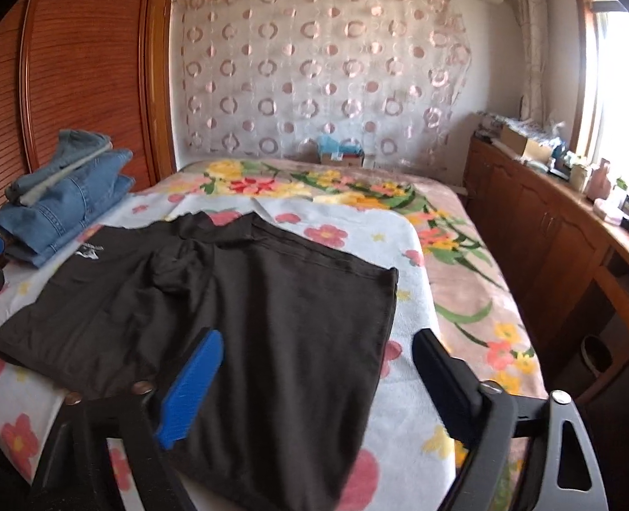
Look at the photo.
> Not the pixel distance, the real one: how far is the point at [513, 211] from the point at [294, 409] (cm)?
The distance of the point at [513, 211] from the point at [294, 409] is about 166.9 centimetres.
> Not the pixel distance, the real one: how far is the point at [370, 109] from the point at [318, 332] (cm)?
The distance of the point at [370, 109] from the point at [318, 332] is about 195.9 centimetres.
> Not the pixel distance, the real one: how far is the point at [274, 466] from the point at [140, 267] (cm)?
The distance of the point at [274, 466] from the point at [140, 267] is about 24.5 centimetres.
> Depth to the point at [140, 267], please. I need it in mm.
The point at [140, 267] appears at a camera distance of 269 millimetres.
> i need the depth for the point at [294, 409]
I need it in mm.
The point at [294, 409] has a depth from the camera of 158 millimetres.
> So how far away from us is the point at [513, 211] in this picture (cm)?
The distance from the camera to the point at [513, 211] is 131.4 centimetres.
